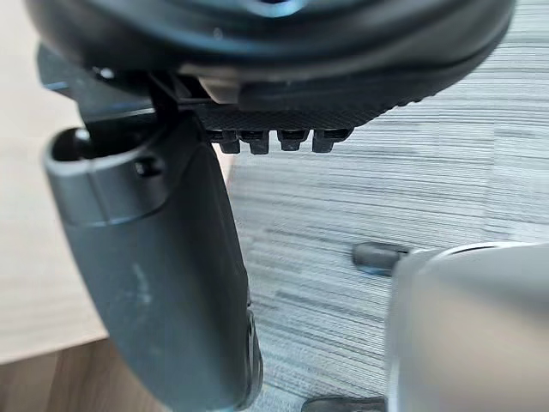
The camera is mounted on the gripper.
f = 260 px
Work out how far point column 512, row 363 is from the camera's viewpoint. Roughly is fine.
10 cm
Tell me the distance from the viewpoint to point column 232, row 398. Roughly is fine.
7 cm
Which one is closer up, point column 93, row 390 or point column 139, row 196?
Point column 139, row 196
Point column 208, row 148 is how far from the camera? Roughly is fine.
6 cm
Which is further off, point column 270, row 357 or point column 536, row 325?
Point column 270, row 357
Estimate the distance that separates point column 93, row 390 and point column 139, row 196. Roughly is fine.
87 cm
